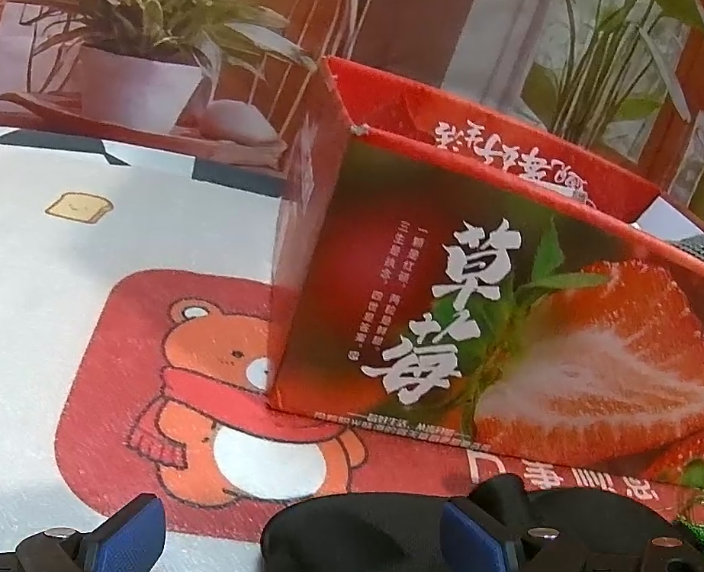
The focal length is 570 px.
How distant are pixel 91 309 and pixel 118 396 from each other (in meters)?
0.066

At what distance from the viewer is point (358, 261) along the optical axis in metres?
0.205

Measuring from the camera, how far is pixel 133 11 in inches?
22.76

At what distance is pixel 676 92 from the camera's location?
26.09 inches

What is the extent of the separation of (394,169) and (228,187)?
30.0 centimetres

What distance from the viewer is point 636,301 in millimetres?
219

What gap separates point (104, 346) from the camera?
0.242 meters

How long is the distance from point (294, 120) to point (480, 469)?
51.9 cm

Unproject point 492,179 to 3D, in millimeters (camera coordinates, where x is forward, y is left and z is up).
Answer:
(194, -49, 38)

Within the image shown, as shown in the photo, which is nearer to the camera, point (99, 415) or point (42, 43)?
point (99, 415)

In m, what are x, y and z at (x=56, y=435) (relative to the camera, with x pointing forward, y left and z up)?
(0.188, 0.111, -0.055)

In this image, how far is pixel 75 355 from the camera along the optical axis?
0.231 m

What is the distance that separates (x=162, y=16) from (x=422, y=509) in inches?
24.04

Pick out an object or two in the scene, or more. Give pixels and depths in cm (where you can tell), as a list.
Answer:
- red bear mat [189,404]: 22.8 cm
- mask [357,564]
- open strawberry box [502,328]: 22.2 cm

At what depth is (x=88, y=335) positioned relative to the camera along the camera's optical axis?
24.4cm

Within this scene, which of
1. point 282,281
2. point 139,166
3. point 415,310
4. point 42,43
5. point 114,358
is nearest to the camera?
point 415,310

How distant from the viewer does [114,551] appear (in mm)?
94

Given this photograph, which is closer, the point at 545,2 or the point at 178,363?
the point at 178,363
